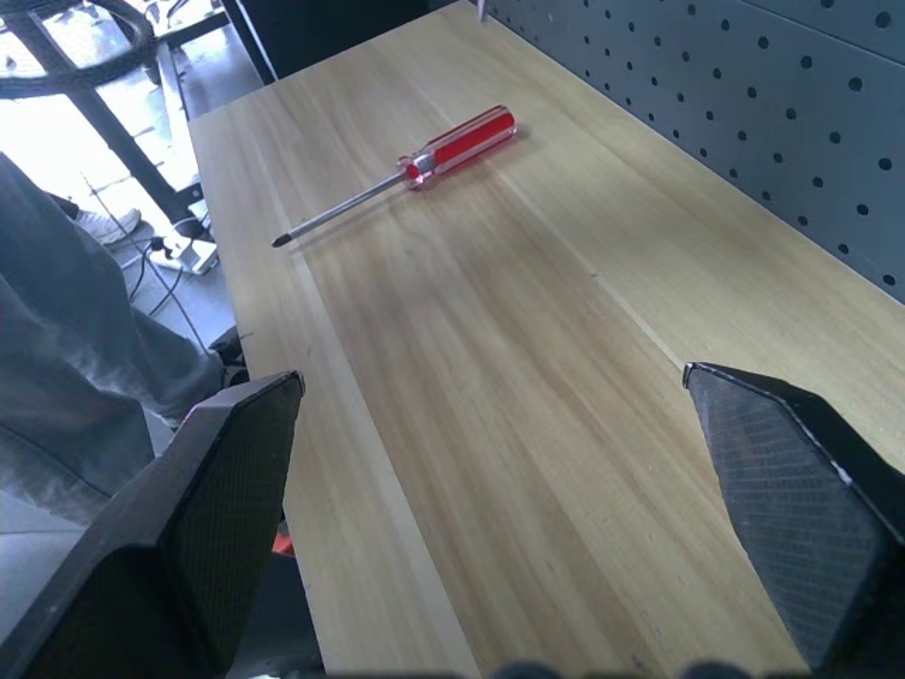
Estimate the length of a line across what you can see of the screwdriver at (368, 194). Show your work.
Actual size ≈ 18.2 cm
Edge pixels: (274, 247), (512, 116)
Size in pixels = √((512 - 274)² + (247 - 116)²) = 272 px
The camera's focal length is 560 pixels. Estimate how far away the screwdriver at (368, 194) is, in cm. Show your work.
Distance = focal length · actual size / size in pixels = 560 · 18.2 / 272 = 37.5 cm
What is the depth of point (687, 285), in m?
0.280
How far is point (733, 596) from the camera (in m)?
0.197
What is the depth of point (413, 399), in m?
0.281
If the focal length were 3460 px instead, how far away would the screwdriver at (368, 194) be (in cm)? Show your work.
Distance = focal length · actual size / size in pixels = 3460 · 18.2 / 272 = 231.5 cm
